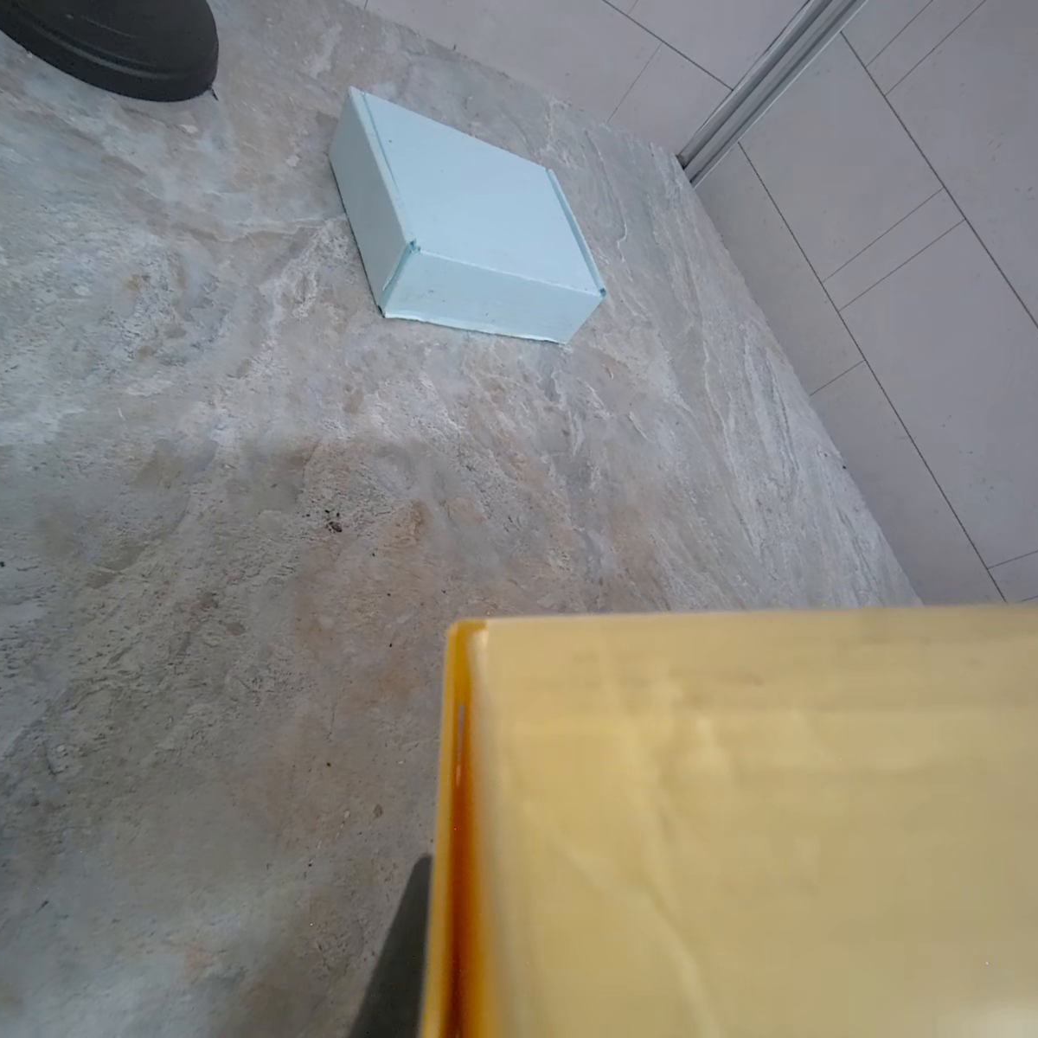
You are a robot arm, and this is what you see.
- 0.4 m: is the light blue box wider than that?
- No.
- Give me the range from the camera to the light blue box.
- Approx. 0.321 m.
